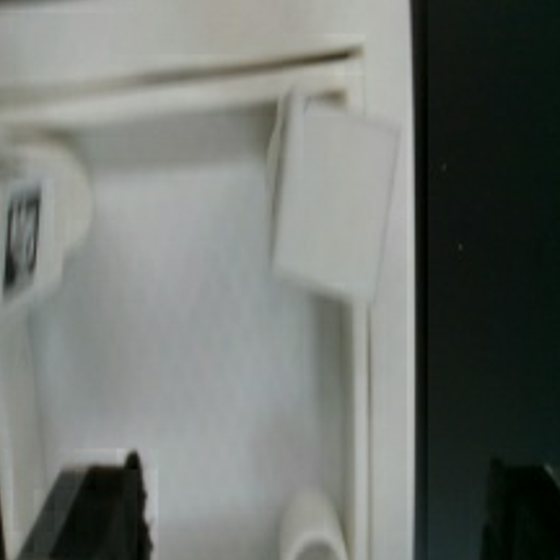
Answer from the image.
Measured from the camera, point (105, 138) is 7.5 inches away.
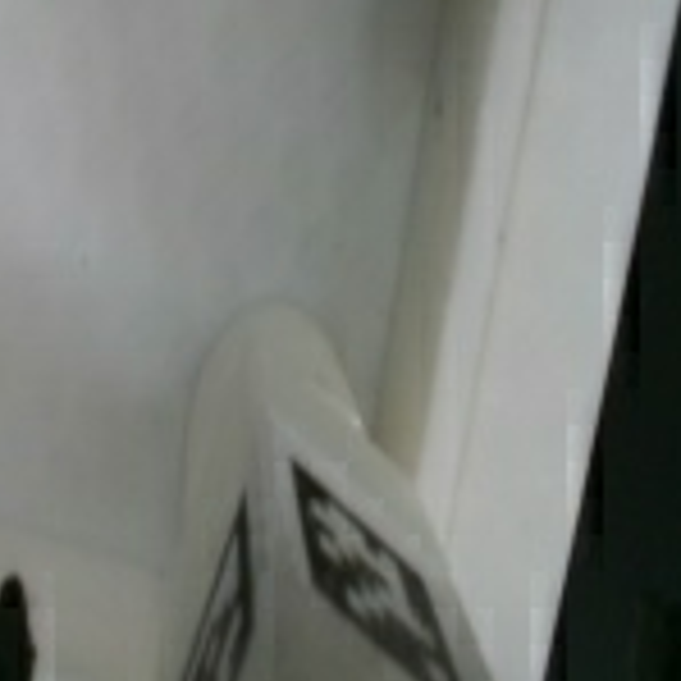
Measured from the camera, point (454, 102) is 4.8 inches away.
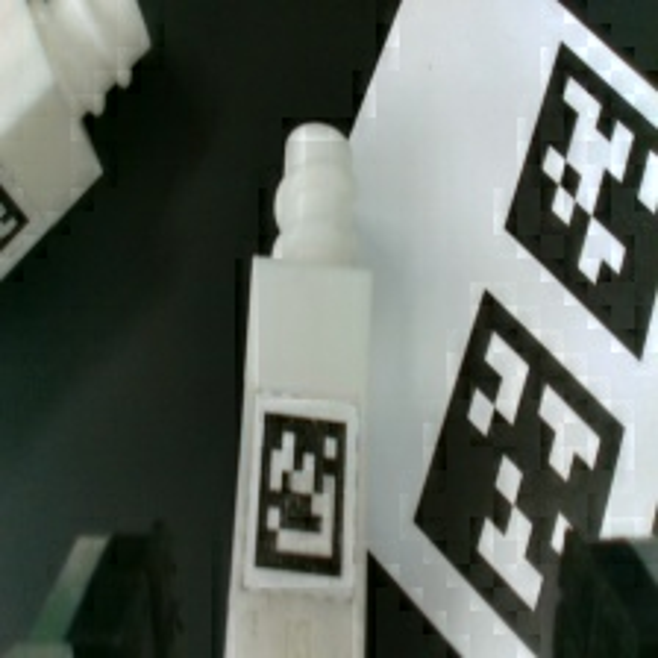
Measured from the camera, point (104, 512) is 5.2 inches away.
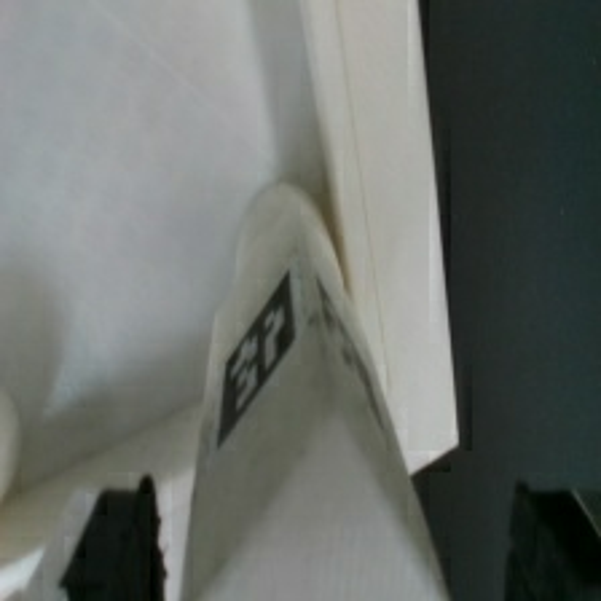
Measured from the camera, point (503, 240) is 6.4 inches away.
